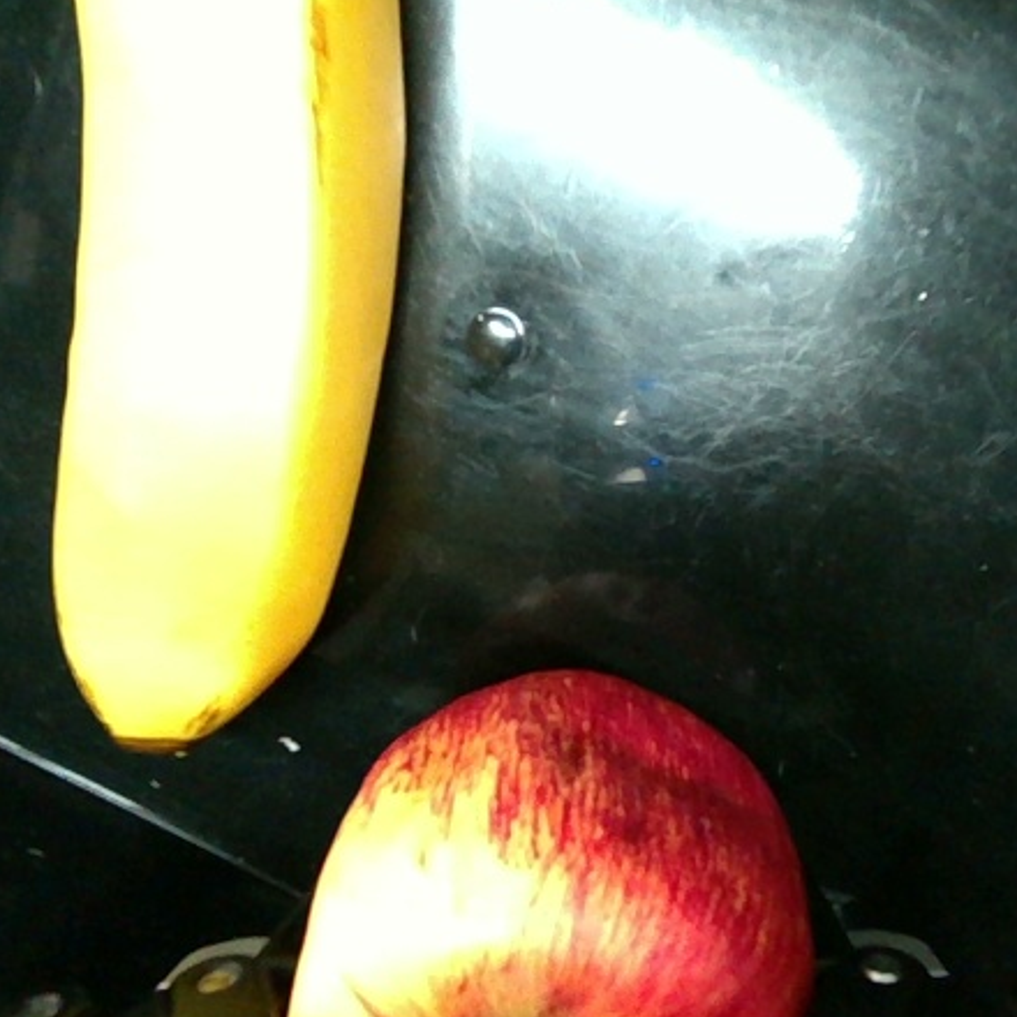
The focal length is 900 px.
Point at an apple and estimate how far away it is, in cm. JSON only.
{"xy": [562, 893], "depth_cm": 9.4}
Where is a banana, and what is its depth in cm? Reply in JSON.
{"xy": [243, 107], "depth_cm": 10.5}
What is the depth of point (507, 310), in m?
0.143
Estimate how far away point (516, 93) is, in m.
0.135
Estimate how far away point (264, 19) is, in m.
0.102
